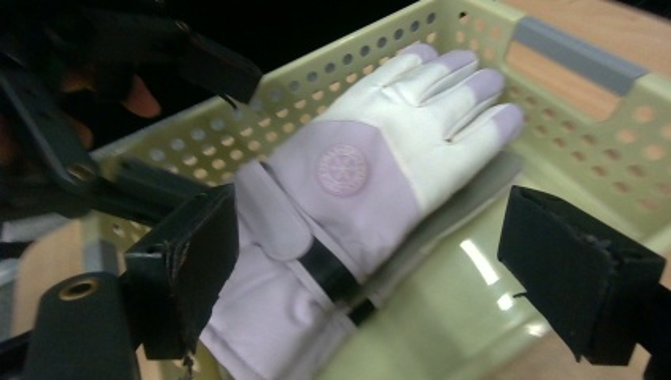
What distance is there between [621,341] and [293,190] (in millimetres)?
154

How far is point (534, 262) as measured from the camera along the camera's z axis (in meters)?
0.082

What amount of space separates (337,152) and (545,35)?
146 millimetres

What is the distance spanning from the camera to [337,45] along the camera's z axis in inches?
9.64

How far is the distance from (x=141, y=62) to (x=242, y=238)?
0.329 feet

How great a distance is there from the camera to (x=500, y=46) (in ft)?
0.788

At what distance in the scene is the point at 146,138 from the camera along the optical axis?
8.69 inches

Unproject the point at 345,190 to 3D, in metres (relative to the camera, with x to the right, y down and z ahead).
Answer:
(0.006, 0.001, 0.192)

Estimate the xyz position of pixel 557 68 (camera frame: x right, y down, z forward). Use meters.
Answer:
(0.192, -0.104, 0.295)

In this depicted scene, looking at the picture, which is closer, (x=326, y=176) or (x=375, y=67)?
(x=326, y=176)

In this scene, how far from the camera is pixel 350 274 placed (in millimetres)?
170

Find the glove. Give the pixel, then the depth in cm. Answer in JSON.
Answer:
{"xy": [355, 190], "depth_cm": 19.2}

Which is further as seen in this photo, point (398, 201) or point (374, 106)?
point (374, 106)

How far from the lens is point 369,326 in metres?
0.205

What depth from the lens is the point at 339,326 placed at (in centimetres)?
18.9

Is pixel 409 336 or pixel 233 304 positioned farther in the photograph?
pixel 409 336

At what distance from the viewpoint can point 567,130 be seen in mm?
222

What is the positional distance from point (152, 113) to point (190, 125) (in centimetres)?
4.2
